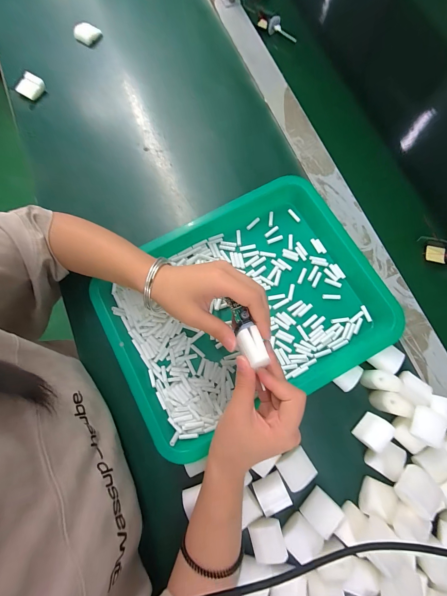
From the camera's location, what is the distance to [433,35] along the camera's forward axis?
691 mm

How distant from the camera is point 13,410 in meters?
0.211

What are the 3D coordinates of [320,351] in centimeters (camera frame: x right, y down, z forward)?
(12.5, 7.0, 32.1)

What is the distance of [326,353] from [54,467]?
0.301 metres

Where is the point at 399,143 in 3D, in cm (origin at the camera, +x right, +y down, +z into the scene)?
(65.4, -56.3, 96.8)

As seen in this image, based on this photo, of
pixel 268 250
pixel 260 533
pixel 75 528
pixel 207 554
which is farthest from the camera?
pixel 268 250

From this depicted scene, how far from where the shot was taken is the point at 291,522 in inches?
10.47

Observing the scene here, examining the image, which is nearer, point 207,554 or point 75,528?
point 75,528

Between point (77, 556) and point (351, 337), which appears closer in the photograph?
point (77, 556)

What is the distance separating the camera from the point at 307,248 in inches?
14.30

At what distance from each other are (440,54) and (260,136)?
0.695 m

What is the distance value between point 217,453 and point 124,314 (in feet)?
0.679

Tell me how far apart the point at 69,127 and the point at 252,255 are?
37.0cm

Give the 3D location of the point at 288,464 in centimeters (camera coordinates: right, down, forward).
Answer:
(7.4, 19.0, 27.9)

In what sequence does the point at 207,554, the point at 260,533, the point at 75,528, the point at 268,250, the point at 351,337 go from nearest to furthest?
the point at 75,528 < the point at 207,554 < the point at 260,533 < the point at 351,337 < the point at 268,250

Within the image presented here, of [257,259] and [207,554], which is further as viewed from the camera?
[257,259]

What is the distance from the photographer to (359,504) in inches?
10.61

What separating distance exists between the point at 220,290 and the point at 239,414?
0.109 m

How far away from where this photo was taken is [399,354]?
0.304m

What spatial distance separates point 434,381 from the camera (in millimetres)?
308

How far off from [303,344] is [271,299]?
0.072m

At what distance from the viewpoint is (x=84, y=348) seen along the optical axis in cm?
34.9

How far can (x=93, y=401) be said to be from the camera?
0.966 feet
